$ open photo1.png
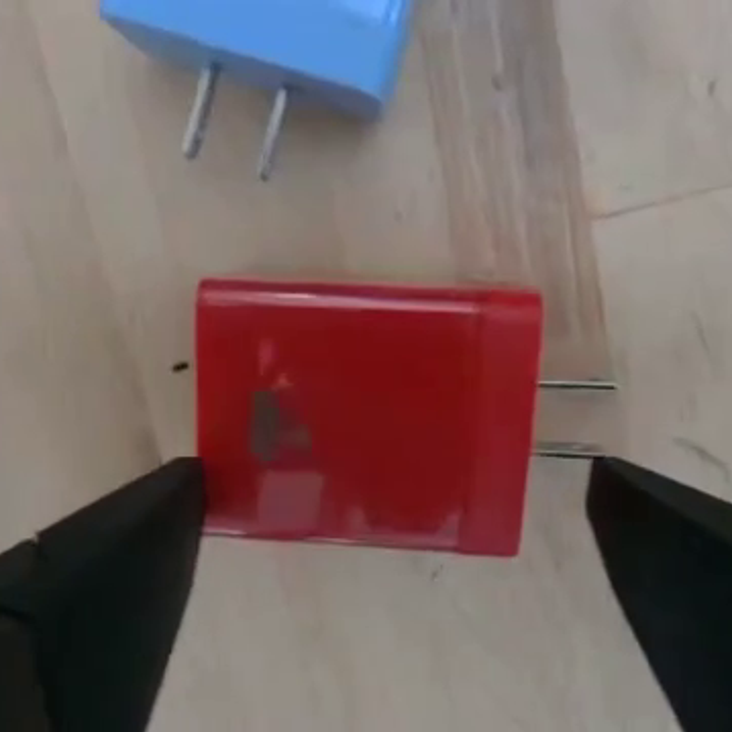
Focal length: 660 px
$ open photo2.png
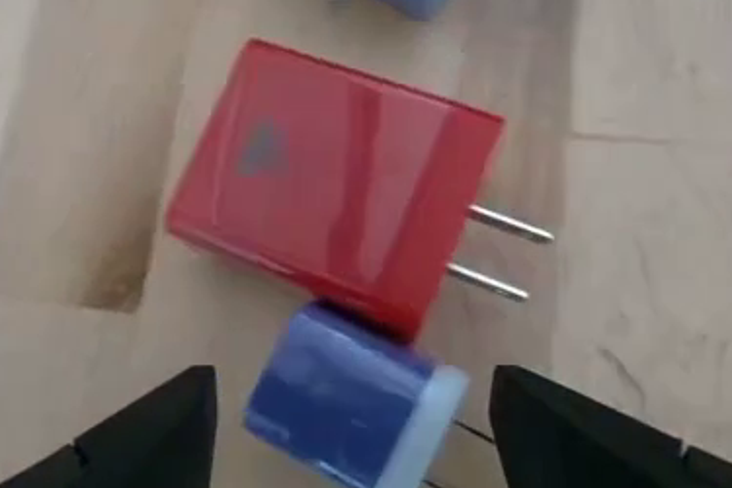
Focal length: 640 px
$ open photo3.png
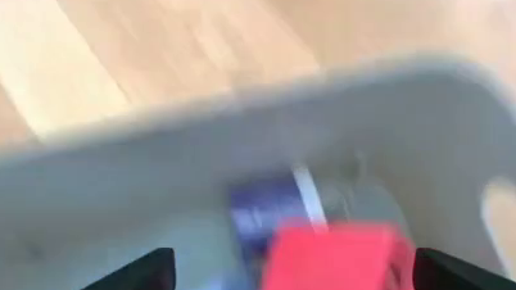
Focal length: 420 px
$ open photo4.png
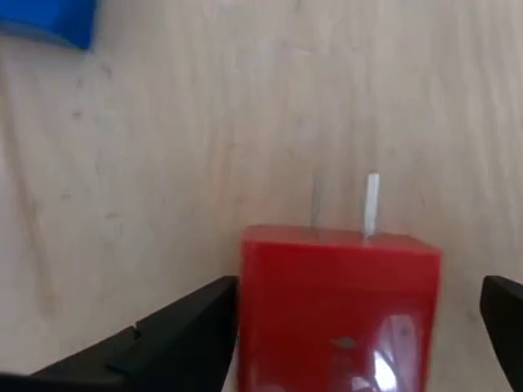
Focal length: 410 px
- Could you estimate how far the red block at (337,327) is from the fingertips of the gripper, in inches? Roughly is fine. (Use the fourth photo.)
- 1 inch
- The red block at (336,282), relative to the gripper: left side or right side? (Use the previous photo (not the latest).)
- right
